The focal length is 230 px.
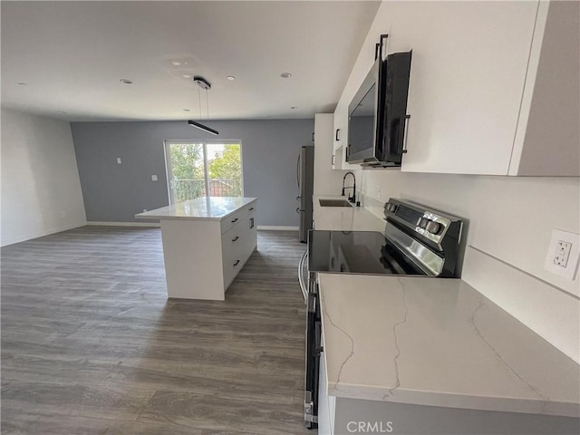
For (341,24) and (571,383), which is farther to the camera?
(341,24)

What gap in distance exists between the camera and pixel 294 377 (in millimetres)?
1492

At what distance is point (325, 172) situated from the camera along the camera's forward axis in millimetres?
3965

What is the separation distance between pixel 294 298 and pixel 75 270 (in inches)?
118

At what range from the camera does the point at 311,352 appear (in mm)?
1008

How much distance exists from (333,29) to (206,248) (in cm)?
213

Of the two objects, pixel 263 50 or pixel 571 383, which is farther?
pixel 263 50

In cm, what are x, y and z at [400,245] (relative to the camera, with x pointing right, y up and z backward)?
(58, -15, -123)

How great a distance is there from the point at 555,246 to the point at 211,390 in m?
1.72

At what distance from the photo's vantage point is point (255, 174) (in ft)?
16.5

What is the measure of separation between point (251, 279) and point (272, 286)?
0.32m

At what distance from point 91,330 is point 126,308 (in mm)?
326

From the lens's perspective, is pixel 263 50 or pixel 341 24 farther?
pixel 263 50

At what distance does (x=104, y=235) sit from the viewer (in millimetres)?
4777

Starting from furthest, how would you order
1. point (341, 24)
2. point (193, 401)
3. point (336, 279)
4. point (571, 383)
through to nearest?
point (341, 24) > point (193, 401) > point (336, 279) > point (571, 383)

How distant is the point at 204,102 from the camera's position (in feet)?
11.7

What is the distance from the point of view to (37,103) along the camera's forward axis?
3.62 metres

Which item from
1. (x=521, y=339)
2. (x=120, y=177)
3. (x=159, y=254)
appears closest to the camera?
(x=521, y=339)

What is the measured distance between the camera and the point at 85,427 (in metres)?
1.21

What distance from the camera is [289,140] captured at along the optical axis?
485cm

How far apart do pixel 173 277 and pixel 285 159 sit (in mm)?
3321

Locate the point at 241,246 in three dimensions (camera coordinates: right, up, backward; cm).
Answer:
(-63, -37, -303)

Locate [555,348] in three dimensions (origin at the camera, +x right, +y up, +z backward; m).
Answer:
(0.64, -0.31, -0.56)
